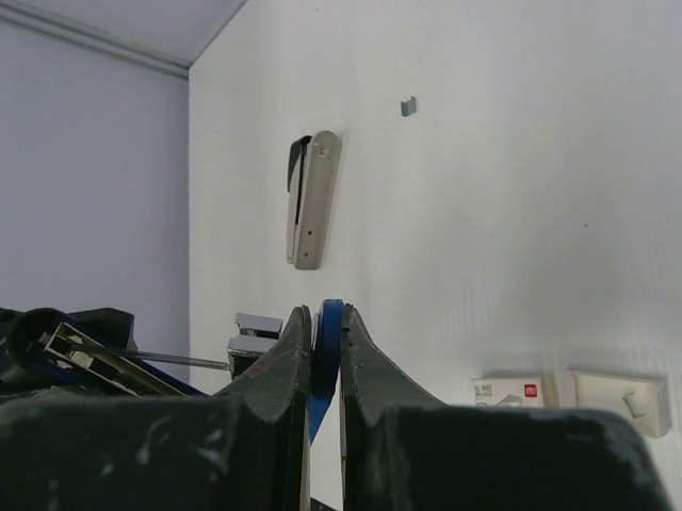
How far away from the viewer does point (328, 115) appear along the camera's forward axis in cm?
47.9

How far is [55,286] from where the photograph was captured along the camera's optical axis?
2.258 feet

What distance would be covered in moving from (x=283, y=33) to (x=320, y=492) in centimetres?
57.8

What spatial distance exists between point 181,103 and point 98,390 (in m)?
0.819

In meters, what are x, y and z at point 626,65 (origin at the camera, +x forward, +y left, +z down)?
(0.256, -0.177, -0.120)

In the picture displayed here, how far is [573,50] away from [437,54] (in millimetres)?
119

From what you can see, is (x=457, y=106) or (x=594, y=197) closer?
(x=594, y=197)

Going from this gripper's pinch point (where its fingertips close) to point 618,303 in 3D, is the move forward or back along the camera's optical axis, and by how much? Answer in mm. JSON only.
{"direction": "forward", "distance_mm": 105}

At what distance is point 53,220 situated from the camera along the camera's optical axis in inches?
27.37

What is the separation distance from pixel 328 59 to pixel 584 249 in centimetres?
35.7

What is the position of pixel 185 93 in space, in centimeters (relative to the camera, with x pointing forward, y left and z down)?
(86.9, 32.5, -34.8)

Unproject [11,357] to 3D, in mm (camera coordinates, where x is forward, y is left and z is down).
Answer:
(155, 124, 37)

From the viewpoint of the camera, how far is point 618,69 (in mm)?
259

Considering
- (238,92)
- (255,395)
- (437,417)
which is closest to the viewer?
(437,417)

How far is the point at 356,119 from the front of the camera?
44.4 cm

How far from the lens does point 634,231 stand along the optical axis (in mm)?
249

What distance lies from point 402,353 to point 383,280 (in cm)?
7.2

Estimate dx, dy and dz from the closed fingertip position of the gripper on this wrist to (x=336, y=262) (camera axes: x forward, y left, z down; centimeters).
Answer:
(31.0, 0.1, -1.6)

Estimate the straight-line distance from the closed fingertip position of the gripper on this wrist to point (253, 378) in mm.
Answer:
67

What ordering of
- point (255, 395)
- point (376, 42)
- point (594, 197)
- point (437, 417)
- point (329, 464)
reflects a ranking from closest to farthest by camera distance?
1. point (437, 417)
2. point (255, 395)
3. point (329, 464)
4. point (594, 197)
5. point (376, 42)

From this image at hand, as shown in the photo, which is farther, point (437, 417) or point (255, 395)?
point (255, 395)

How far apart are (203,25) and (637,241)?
76.6 centimetres

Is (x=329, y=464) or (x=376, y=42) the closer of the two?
(x=329, y=464)

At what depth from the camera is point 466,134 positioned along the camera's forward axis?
0.341 meters

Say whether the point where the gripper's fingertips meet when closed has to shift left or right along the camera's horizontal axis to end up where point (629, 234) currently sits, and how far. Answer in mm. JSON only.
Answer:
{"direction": "right", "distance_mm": 179}

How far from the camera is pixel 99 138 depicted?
753 mm

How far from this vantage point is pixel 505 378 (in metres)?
0.293
